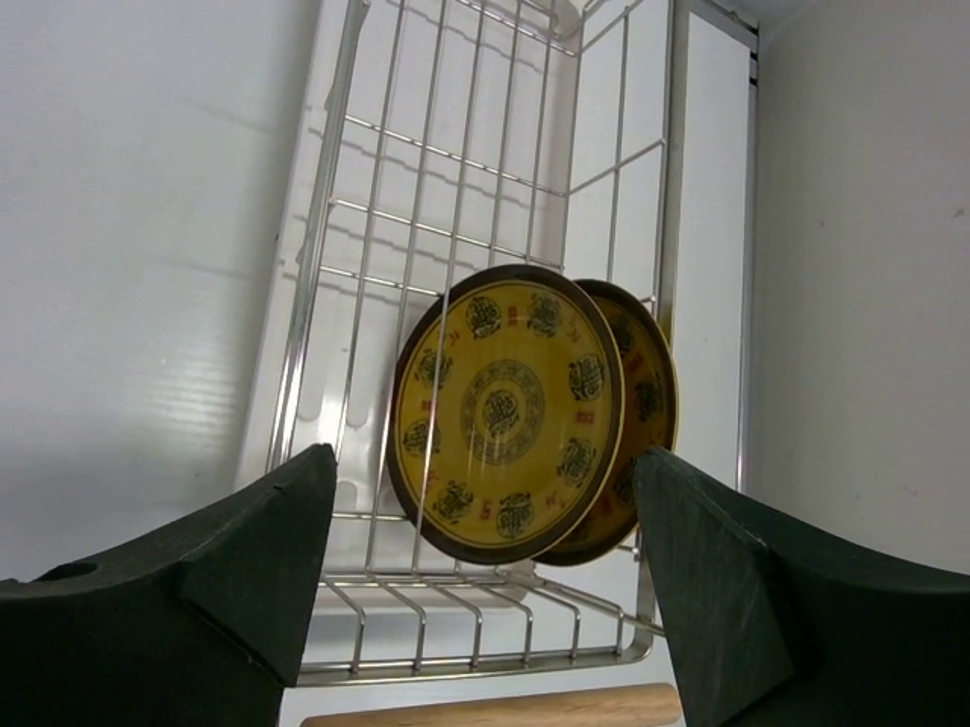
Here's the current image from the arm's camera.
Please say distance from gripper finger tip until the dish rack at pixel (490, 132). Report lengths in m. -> 0.335 m
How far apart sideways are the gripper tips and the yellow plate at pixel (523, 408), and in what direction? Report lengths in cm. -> right 1.8 cm
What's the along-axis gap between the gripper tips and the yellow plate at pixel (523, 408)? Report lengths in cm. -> 10.5 cm
